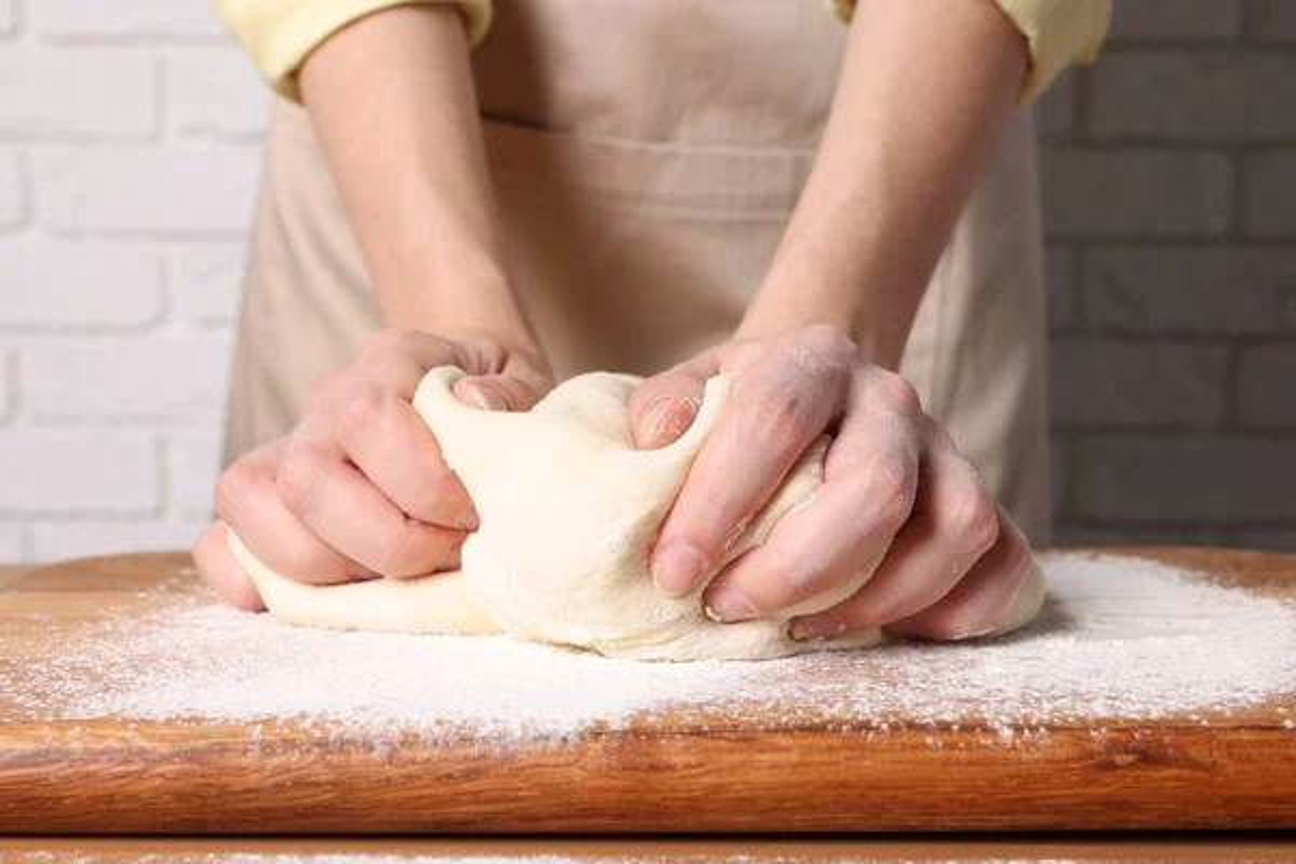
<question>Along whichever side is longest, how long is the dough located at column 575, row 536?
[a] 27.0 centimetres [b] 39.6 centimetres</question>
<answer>a</answer>
